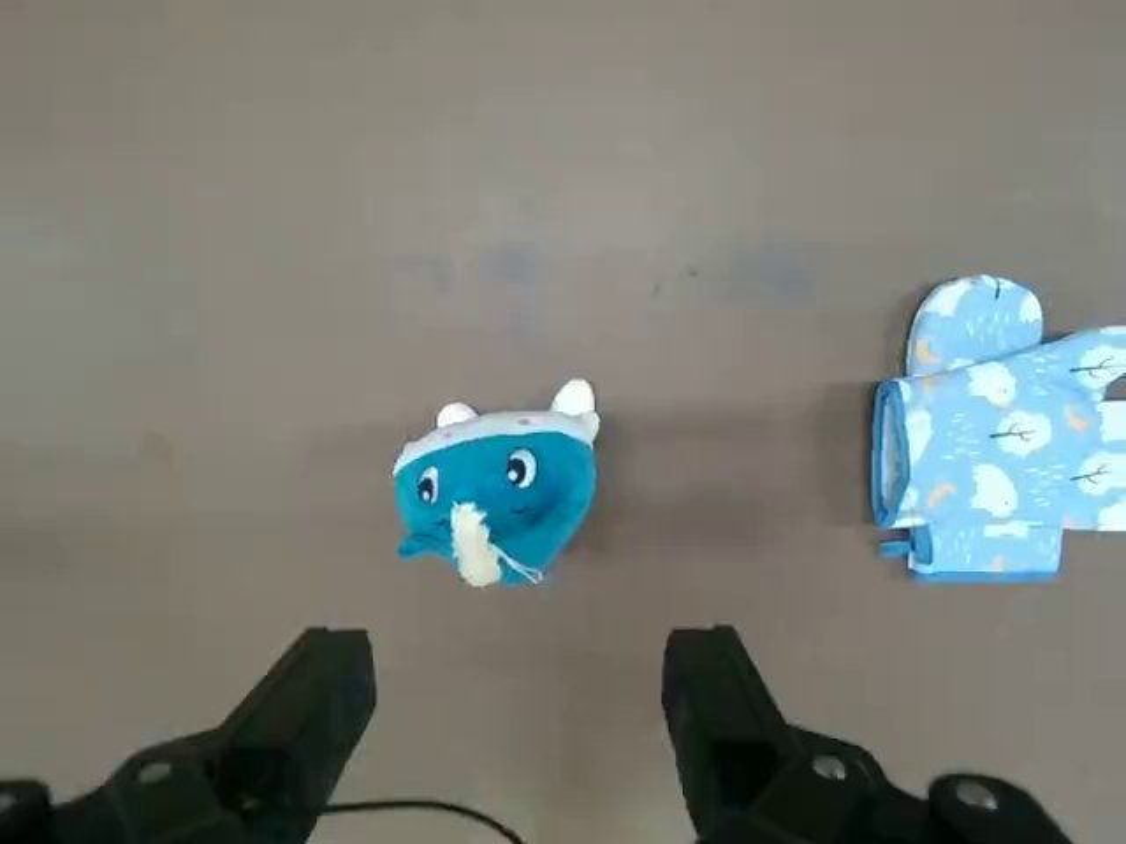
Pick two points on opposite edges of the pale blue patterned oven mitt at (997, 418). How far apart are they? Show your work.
True size ≈ 26.3 cm
Edges: (997, 278), (997, 581)
Apparent size = 581 − 278 = 303 px
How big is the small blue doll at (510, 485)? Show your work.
True size ≈ 13.6 cm
Edges: (394, 494), (596, 479)
Apparent size = √((596 − 394)² + (494 − 479)²) = 203 px
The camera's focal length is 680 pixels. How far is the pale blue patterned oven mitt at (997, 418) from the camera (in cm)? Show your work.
Depth = focal length × true size / apparent size = 680 × 26.3 / 303 = 59.0 cm
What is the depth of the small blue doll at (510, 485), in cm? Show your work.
Depth = focal length × true size / apparent size = 680 × 13.6 / 203 = 45.6 cm
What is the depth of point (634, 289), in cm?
57.7
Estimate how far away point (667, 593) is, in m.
0.623
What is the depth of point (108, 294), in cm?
58.8
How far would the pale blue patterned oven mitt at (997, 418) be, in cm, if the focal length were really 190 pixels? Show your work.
Depth = focal length × true size / apparent size = 190 × 26.3 / 303 = 16.5 cm
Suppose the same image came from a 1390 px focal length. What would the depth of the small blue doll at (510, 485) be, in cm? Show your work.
Depth = focal length × true size / apparent size = 1390 × 13.6 / 203 = 93.1 cm
